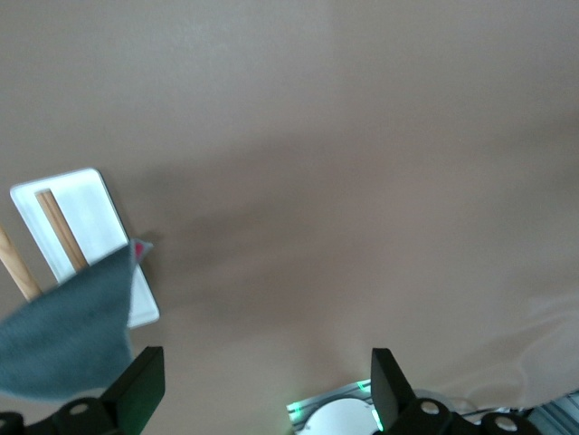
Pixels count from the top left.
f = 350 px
Please report the distance between the lens and the spot at pixel (102, 399). (Unit: cm) Answer in a sentence. The camera sees the spot at pixel (102, 399) at a depth of 11.3 cm.
Which is the more faraway one, the spot at pixel (65, 99) or the spot at pixel (335, 302)? Answer in a sentence. In terms of distance to the camera, between the spot at pixel (65, 99) and the spot at pixel (335, 302) the larger belongs to the spot at pixel (335, 302).
The spot at pixel (538, 411) vs the spot at pixel (66, 144): is the first one nearer the camera? Return a boolean. false
Report the depth value at the spot at pixel (210, 30). (Unit: cm) Answer in a sentence. Measured from the camera, the spot at pixel (210, 30) is 42.5 cm away.
Range to the spot at pixel (156, 295)? (Unit: cm) Answer in a sentence. The spot at pixel (156, 295) is at a depth of 52.6 cm.
dist the spot at pixel (538, 411) to the spot at pixel (102, 399)? (Unit: cm) Answer in a sentence. Measured point to point, the spot at pixel (538, 411) and the spot at pixel (102, 399) are 108.5 cm apart.
